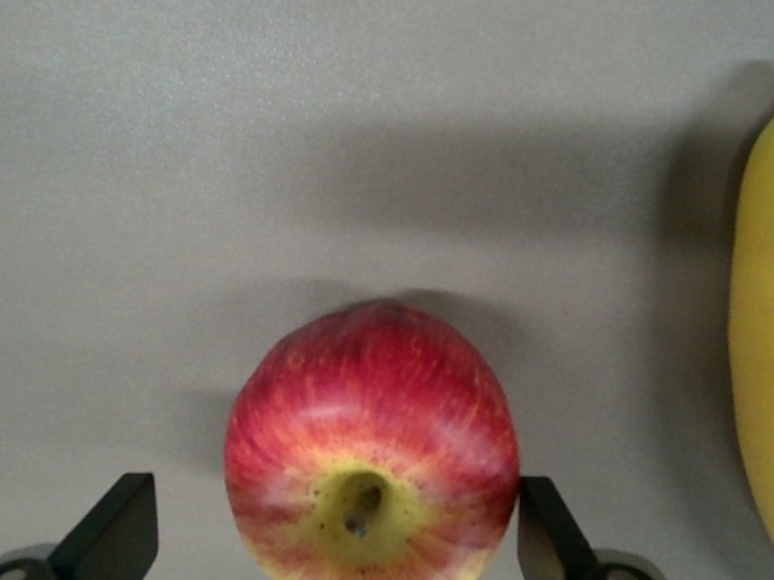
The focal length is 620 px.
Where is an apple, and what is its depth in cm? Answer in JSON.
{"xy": [372, 448], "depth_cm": 13.4}
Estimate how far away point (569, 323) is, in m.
0.185
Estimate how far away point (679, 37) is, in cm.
16.4
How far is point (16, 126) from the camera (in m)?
0.186
